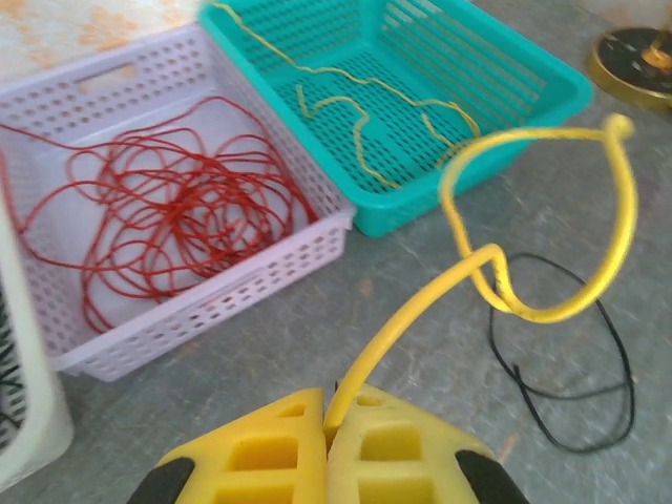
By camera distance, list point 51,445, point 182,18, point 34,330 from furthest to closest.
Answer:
point 182,18 → point 51,445 → point 34,330

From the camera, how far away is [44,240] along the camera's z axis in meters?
0.373

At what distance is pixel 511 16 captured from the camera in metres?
0.625

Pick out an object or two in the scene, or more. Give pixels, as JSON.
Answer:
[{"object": "yellow cable", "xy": [620, 226]}, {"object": "thin black cable", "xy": [571, 398]}]

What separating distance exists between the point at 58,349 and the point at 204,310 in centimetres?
10.3

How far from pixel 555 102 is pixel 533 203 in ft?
0.329

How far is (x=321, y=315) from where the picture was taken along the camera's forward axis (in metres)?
0.370

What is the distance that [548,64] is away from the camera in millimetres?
389

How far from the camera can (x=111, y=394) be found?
336mm

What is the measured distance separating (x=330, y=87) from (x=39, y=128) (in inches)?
13.47

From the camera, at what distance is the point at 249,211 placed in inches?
16.76

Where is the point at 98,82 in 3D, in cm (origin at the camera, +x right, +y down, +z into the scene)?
(-26.3, -19.3, 46.2)

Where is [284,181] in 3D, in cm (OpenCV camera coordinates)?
(-5.0, -7.6, 43.7)

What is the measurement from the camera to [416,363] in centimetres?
34.6

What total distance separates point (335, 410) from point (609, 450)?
13.18 inches

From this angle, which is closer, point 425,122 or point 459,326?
point 459,326

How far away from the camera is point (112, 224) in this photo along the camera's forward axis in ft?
1.373

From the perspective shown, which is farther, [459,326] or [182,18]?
[182,18]
